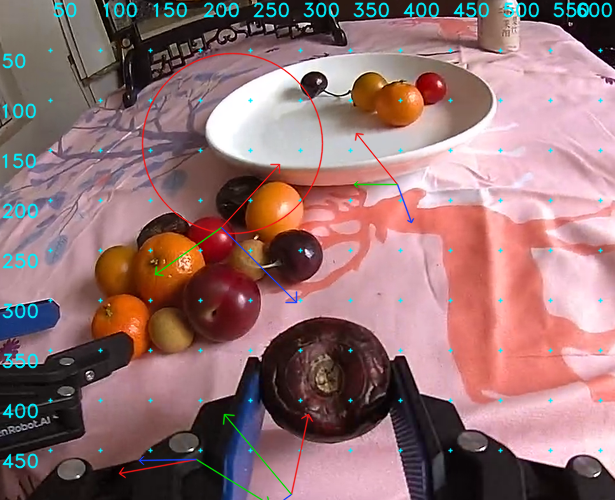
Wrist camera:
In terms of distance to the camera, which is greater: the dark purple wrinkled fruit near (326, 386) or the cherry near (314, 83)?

cherry

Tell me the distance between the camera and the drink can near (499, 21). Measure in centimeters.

43.4

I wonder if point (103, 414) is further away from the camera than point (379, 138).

No.

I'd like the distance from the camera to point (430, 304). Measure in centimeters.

19.2

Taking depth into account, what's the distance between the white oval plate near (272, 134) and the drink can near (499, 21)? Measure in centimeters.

37.7

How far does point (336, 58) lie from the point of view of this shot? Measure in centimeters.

41.7

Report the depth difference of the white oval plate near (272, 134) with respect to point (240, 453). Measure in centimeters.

27.2

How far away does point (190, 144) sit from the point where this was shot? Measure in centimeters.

39.0

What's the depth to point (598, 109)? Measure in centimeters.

30.3

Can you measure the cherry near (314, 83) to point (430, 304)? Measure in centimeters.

28.4

